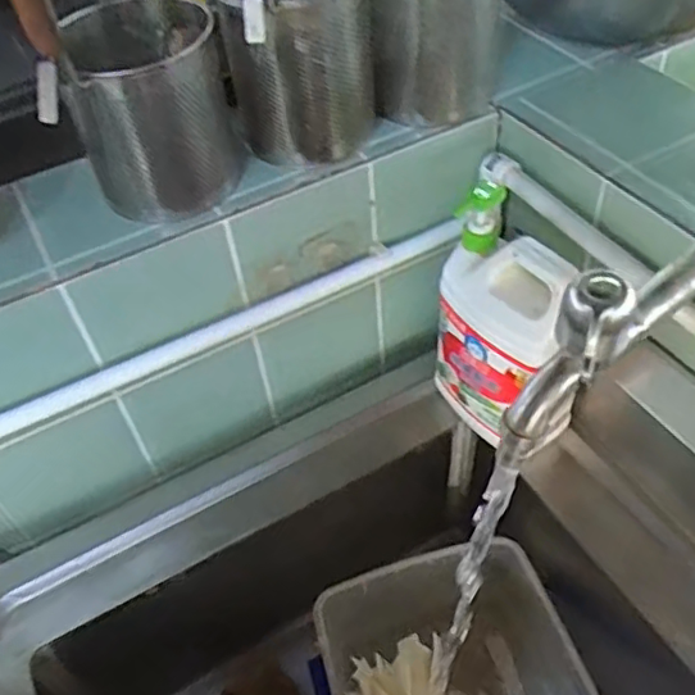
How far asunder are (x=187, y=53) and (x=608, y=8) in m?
0.443

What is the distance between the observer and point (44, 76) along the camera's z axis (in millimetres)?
459

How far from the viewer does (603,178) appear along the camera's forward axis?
2.029ft

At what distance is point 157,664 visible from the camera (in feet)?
2.493

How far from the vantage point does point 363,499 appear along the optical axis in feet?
2.585

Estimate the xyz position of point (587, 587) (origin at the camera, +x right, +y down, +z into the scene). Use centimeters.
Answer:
(28.6, 28.6, 85.9)

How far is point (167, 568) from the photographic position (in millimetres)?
697

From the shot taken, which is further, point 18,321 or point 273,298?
point 273,298

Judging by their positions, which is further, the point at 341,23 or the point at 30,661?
the point at 30,661

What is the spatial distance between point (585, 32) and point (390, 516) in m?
0.555

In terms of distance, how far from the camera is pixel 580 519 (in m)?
0.722

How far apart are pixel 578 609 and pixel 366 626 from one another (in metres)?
0.264

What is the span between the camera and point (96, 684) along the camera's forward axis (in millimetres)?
710

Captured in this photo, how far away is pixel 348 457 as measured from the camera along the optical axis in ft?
2.504

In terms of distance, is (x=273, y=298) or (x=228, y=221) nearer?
(x=228, y=221)

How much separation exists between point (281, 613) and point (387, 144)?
1.750 feet

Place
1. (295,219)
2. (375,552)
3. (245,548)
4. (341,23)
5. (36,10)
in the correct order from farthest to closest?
1. (375,552)
2. (245,548)
3. (295,219)
4. (341,23)
5. (36,10)

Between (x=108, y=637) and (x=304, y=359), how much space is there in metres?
0.330

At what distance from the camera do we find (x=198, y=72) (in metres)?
0.532

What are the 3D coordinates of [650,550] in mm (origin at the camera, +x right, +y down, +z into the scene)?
(290, 195, 692)

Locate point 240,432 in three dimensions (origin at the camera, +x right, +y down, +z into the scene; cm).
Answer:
(-11.8, 9.4, 79.4)

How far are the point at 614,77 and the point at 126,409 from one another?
58.7cm

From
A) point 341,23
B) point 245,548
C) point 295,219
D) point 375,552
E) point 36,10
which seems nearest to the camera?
point 36,10
